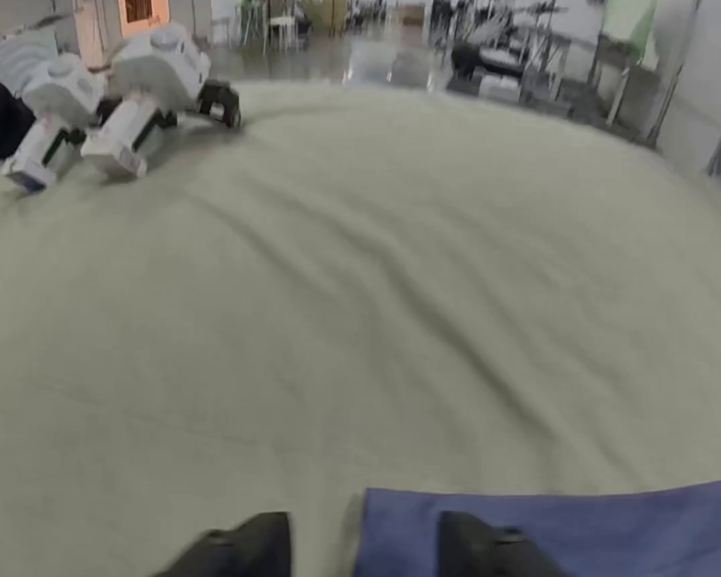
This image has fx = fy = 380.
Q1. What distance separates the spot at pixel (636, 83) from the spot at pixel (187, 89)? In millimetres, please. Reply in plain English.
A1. The 3D distance between the spot at pixel (636, 83) and the spot at pixel (187, 89) comes to 4123 mm.

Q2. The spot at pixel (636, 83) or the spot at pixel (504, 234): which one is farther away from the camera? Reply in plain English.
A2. Between the spot at pixel (636, 83) and the spot at pixel (504, 234), the greater distance from the camera belongs to the spot at pixel (636, 83).

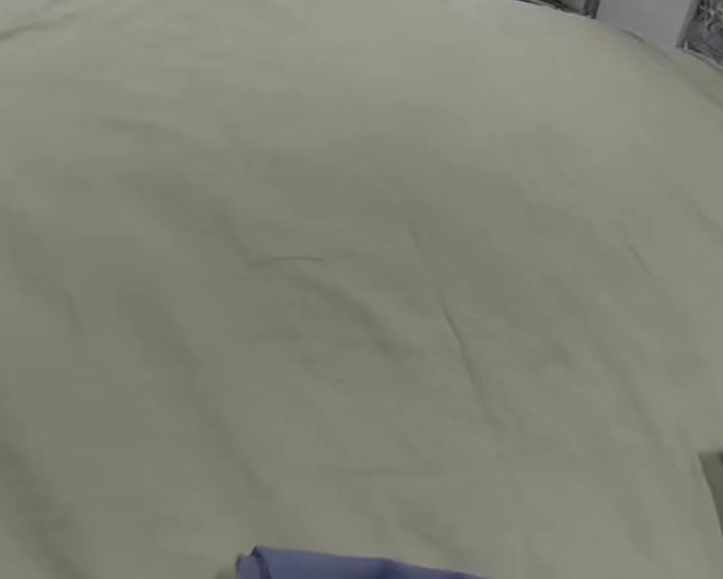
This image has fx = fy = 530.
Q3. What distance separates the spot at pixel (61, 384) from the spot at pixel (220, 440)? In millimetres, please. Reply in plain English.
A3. The 3D distance between the spot at pixel (61, 384) and the spot at pixel (220, 440) comes to 56 mm.

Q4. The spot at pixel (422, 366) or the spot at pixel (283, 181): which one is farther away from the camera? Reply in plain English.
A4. Between the spot at pixel (422, 366) and the spot at pixel (283, 181), the greater distance from the camera belongs to the spot at pixel (283, 181).

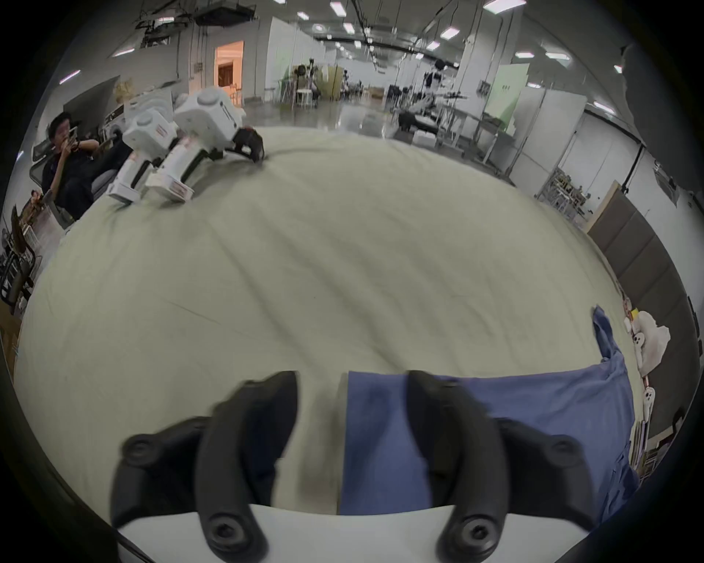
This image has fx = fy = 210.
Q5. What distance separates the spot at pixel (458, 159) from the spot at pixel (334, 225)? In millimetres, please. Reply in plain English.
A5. The 3D distance between the spot at pixel (458, 159) and the spot at pixel (334, 225) comes to 3247 mm.

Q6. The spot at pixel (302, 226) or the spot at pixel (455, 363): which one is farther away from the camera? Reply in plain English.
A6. Between the spot at pixel (302, 226) and the spot at pixel (455, 363), the greater distance from the camera belongs to the spot at pixel (302, 226).

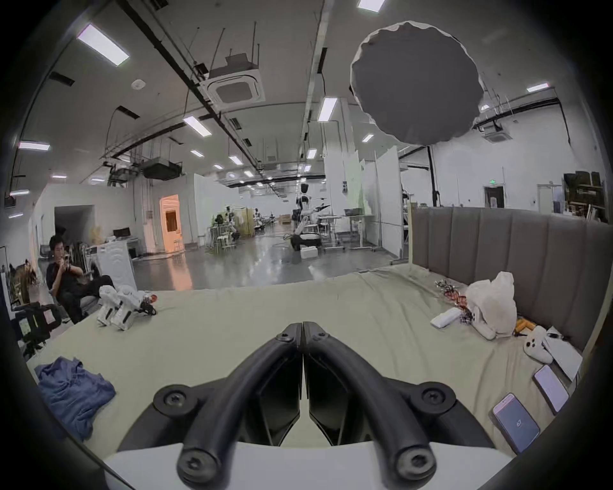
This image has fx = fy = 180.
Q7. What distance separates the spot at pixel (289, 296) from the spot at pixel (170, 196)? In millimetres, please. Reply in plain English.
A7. The 3D distance between the spot at pixel (289, 296) and the spot at pixel (170, 196) comes to 7636 mm.

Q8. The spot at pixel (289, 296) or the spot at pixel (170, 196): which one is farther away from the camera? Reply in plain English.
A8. Between the spot at pixel (289, 296) and the spot at pixel (170, 196), the greater distance from the camera belongs to the spot at pixel (170, 196).

